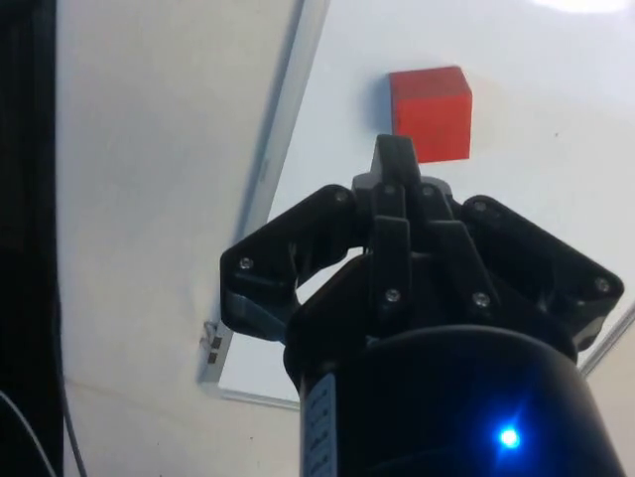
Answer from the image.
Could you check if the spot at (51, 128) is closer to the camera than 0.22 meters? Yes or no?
no

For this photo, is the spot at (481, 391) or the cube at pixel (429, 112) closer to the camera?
The spot at (481, 391) is the nearer one.

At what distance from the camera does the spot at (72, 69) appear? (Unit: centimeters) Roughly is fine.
The spot at (72, 69) sits about 44 centimeters away.

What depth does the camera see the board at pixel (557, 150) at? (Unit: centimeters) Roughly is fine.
About 48 centimeters.

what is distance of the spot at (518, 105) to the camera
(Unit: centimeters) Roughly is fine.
Roughly 45 centimeters.

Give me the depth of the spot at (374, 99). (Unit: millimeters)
It's roughly 452 millimeters from the lens.

